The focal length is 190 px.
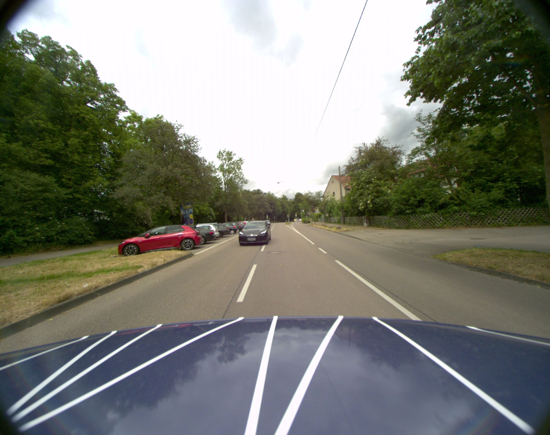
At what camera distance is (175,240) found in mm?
10782

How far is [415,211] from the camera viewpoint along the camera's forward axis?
1587cm

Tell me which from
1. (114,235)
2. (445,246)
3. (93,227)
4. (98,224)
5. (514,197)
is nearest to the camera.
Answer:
(445,246)

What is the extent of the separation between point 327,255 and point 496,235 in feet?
32.0

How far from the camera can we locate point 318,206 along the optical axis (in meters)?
37.2

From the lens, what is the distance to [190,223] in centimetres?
2247

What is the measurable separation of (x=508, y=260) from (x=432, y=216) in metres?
11.0

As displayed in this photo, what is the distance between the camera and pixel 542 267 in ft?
15.0

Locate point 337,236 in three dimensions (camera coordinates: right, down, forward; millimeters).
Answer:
(5335, 1443, 16893)

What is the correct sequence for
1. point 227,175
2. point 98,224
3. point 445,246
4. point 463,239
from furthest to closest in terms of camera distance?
point 227,175 → point 98,224 → point 463,239 → point 445,246

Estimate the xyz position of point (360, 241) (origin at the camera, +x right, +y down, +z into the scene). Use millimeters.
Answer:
(5599, 1419, 12814)

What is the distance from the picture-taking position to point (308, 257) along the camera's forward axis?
27.5 ft

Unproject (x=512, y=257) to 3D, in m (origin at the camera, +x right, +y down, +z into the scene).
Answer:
(7.21, 1.14, 5.87)

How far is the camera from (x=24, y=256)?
1135cm

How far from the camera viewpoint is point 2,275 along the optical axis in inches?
282

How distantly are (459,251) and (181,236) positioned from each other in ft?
42.8

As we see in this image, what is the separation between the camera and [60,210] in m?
14.1

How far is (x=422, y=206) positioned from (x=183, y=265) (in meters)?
18.3

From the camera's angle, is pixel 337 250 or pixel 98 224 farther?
pixel 98 224

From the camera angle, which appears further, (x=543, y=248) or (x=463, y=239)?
(x=463, y=239)

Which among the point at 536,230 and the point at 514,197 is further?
the point at 514,197

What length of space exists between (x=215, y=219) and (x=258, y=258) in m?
37.1

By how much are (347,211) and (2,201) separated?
32.6m
